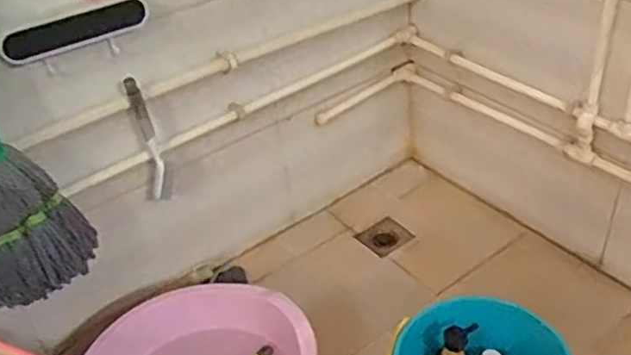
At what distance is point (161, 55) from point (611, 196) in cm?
90.0

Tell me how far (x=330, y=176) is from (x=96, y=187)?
59.5 cm

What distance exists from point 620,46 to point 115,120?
34.25 inches

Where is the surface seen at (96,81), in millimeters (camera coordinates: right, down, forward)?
(-352, -154, 1094)

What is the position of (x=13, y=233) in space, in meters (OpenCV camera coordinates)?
(-0.441, 0.083, 0.991)

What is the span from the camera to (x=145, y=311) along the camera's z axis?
1.170 meters

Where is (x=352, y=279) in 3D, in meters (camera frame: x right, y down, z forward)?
(0.084, 0.231, 1.460)

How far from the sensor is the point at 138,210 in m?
1.272

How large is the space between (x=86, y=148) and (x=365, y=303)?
64.9cm

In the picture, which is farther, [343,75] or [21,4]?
[343,75]

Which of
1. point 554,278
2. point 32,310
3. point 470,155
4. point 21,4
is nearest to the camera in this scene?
point 21,4

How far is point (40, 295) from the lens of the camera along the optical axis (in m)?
1.085

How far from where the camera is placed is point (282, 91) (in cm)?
138.2

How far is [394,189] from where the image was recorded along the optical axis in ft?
5.441

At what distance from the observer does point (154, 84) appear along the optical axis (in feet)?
3.842

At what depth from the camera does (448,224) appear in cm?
155.0

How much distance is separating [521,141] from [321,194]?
0.496 metres

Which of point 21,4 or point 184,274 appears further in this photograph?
point 184,274

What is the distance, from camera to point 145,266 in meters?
1.371

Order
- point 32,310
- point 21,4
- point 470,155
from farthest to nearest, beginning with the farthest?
point 470,155, point 32,310, point 21,4

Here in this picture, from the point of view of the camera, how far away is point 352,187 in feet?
5.458

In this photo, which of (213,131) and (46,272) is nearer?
(46,272)

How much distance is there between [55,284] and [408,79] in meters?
0.924
